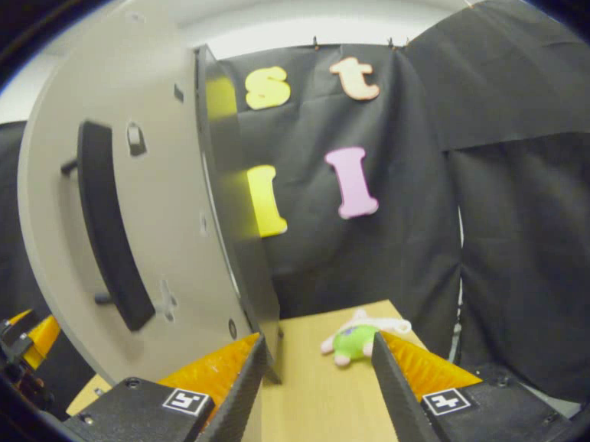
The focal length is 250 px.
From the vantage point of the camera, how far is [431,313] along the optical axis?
0.883 m

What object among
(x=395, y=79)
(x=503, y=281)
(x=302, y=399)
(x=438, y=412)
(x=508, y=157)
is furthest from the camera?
(x=395, y=79)

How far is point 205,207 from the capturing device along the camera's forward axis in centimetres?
36.6

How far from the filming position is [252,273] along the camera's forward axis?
1.571 ft

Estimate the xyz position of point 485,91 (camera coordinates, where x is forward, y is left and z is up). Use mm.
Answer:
(490, -578, 497)

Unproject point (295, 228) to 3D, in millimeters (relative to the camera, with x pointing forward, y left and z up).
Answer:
(889, 0, -30)

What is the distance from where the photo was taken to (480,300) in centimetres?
73.8

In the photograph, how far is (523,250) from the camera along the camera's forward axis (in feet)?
1.718

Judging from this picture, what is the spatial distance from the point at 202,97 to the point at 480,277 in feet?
3.553

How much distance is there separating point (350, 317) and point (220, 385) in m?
0.702

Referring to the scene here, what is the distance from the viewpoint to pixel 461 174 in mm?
740

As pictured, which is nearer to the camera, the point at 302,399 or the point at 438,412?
the point at 438,412

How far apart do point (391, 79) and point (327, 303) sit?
1.089 m

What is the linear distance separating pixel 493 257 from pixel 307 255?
704 millimetres

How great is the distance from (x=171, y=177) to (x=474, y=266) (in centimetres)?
102.4

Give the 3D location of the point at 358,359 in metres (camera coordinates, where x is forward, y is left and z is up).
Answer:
(0.499, -0.151, -0.387)

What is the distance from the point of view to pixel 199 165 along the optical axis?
36.7cm

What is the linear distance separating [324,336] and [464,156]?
83.8 cm

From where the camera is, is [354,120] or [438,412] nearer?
[438,412]

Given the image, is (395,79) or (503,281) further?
(395,79)

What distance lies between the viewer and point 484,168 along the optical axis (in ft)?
2.047

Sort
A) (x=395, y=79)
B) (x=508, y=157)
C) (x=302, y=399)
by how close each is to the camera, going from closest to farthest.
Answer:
(x=302, y=399), (x=508, y=157), (x=395, y=79)

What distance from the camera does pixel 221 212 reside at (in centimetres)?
39.0
